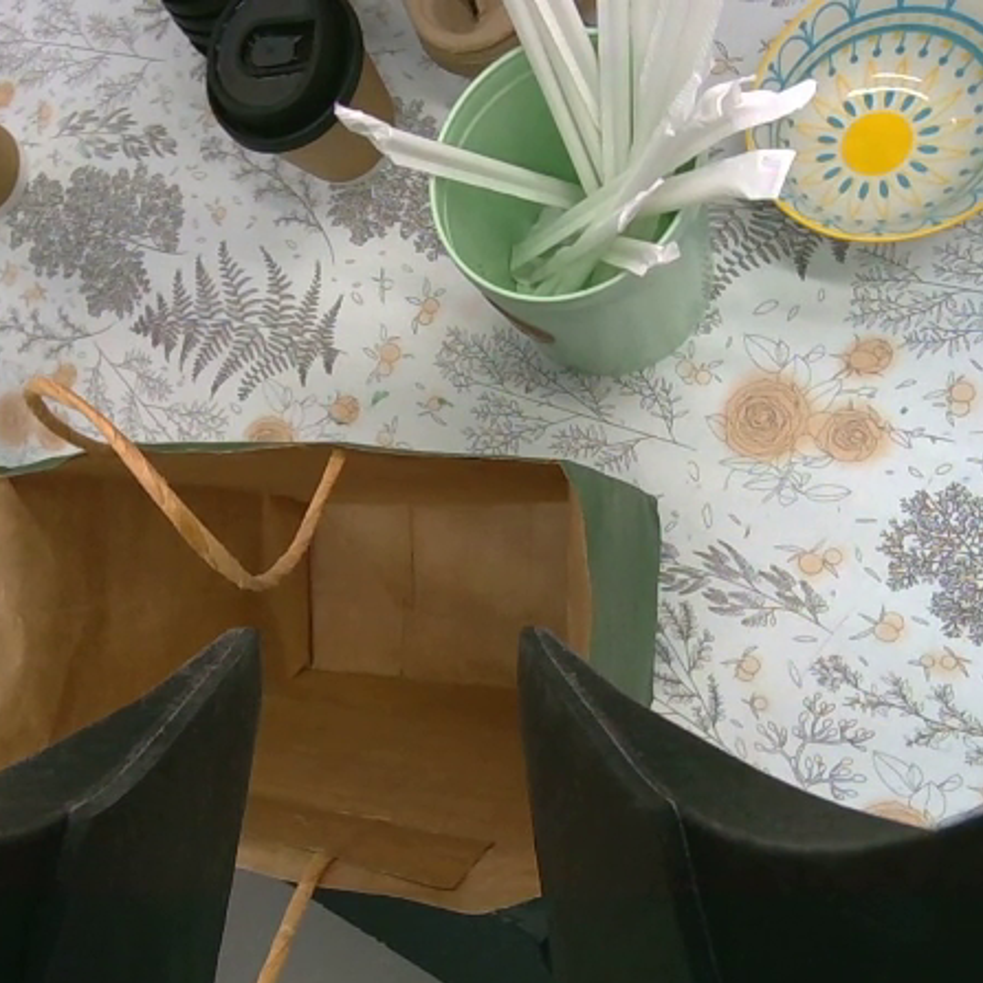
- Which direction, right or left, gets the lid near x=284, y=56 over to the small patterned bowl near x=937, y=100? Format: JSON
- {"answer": "right"}
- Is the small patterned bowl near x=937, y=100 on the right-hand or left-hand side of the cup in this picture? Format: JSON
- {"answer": "right"}
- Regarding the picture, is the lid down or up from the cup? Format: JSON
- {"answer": "up"}
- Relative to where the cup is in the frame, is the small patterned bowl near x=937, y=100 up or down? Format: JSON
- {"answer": "up"}
